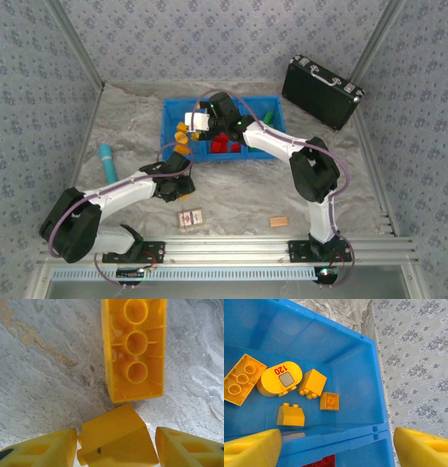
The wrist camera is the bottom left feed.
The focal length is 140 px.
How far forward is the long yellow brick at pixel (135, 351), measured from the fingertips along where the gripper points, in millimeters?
8 mm
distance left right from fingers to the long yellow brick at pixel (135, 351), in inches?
right 0.4 in
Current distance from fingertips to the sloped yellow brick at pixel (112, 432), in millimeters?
15 mm
